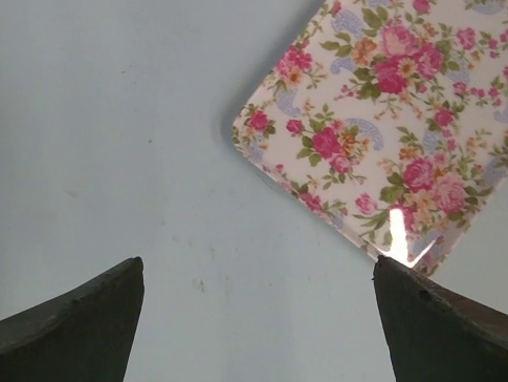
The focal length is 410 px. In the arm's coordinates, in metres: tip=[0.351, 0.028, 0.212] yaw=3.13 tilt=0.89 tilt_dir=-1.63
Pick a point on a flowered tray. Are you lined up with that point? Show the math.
Flowered tray: at (417, 87)
Going straight down, the gripper lands at: (247, 239)
Error right in the image ≈ 0.149 m
Error up in the image ≈ 0.130 m
Image right, in the arm's axes = (cos(yaw), sin(yaw)) = (cos(3.13), sin(3.13)) = (-1.000, 0.012)
Image up, in the arm's axes = (-sin(yaw), cos(yaw)) = (-0.012, -1.000)
Move = error right * image right + error up * image up = 0.149 * (-1.000, 0.012) + 0.130 * (-0.012, -1.000) = (-0.151, -0.128) m
Goal = tip + move = (0.351, 0.028) + (-0.151, -0.128) = (0.200, -0.100) m
Length of the move = sqrt((-0.151)^2 + (-0.128)^2) = 0.198 m
Lined up (within 0.02 m)? 0.198 >= 0.02, so no
